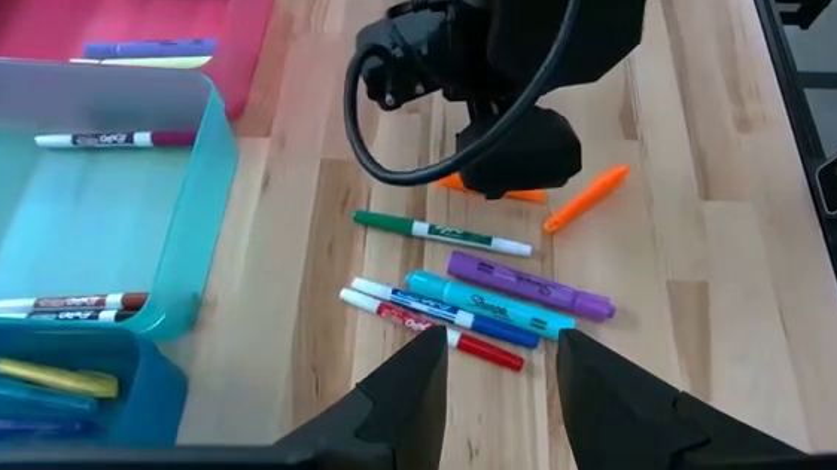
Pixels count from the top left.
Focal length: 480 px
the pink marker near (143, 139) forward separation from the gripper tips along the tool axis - 11.5 inches
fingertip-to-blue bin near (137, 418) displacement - 7.4 inches to the left; 4.3 inches down; 4.6 inches forward
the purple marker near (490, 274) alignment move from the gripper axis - 0.2 inches to the right; 2.6 inches down
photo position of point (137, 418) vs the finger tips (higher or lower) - lower
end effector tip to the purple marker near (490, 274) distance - 9.2 inches
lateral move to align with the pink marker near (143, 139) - 10.5 inches to the left
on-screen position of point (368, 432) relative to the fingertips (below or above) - below
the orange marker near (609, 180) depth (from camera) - 15.0 inches
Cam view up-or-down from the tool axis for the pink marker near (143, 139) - up
